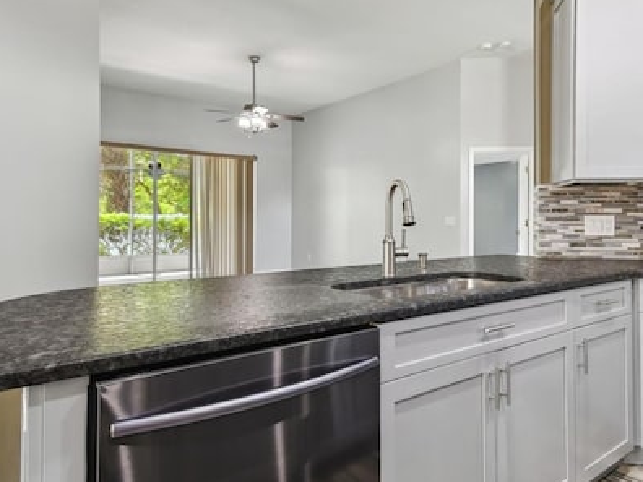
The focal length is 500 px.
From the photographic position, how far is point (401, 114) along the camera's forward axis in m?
6.30

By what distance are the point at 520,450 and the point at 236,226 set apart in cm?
736

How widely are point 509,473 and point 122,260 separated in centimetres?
817

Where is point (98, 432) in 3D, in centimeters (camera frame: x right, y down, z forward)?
(-38, 33, 95)

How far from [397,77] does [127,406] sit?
5.88 meters

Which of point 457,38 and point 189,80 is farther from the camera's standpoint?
point 189,80

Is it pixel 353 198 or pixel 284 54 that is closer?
pixel 284 54

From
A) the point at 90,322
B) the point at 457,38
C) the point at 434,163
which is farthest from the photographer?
the point at 434,163

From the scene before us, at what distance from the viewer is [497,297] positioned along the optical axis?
5.01 ft

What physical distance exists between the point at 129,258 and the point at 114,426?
8.37 m

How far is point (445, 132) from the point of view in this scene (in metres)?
5.60

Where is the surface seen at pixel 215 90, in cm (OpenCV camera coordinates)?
(-141, -206, 690)

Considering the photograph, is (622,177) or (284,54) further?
(284,54)

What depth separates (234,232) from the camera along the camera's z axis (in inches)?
340

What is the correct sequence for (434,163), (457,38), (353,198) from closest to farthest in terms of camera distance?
(457,38)
(434,163)
(353,198)

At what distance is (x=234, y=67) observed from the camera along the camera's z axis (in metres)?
5.88

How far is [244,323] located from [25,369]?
0.40 meters

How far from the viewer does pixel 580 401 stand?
1.85 m

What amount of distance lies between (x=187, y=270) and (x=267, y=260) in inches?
62.7

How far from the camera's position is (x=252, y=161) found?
8.25 meters

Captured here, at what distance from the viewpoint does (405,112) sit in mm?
6244

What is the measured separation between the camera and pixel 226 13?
4352 mm

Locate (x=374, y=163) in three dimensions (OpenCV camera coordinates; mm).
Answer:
(747, -1083, 6798)
